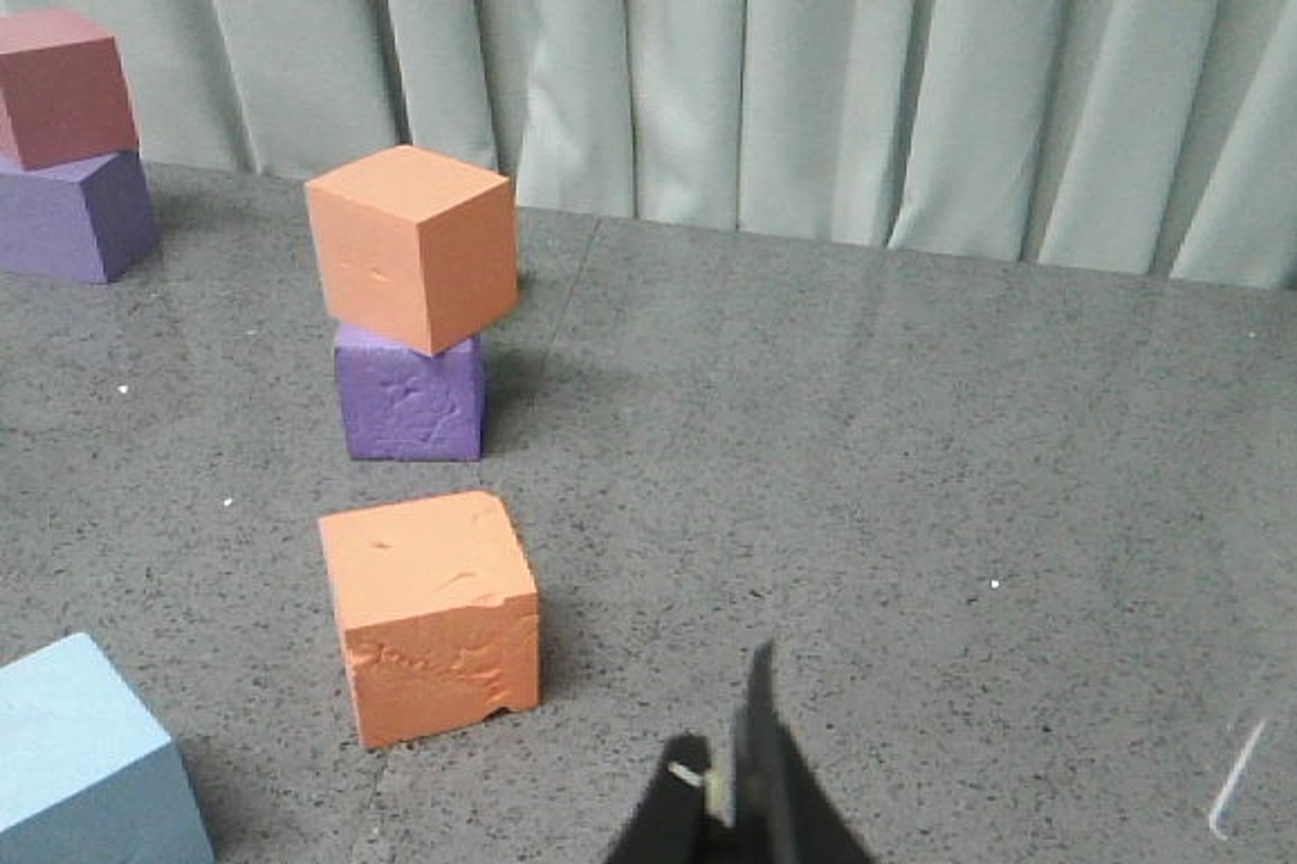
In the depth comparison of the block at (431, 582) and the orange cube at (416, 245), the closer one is the block.
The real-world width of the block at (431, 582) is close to 6.3 centimetres.
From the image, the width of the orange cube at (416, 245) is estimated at 8.4 centimetres.
